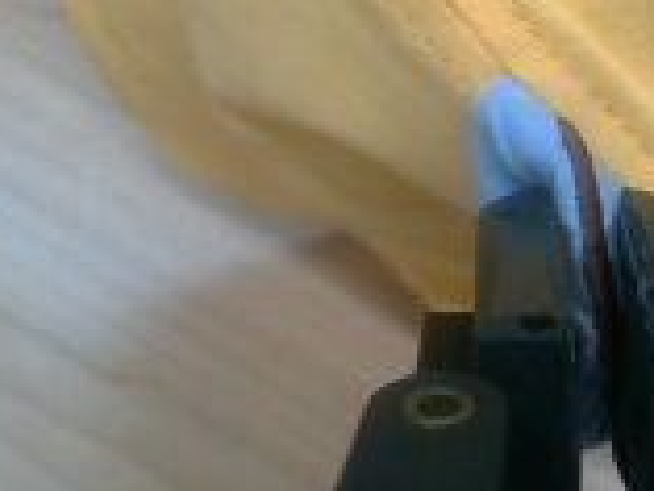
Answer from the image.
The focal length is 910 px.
Prompt: What distance is point [206, 405] from the camera at?
Response: 25.2 centimetres

Prompt: Quick check: how far is point [39, 285] from point [206, 405]?
Response: 5.6 centimetres

Prompt: Along the viewing direction, how far away is point [243, 214]?
Response: 28.5 centimetres

Prompt: How far is point [560, 318] from where the picture was taken?
Response: 7.9 centimetres

Prompt: Say the depth of point [164, 268].
Response: 27.1 centimetres

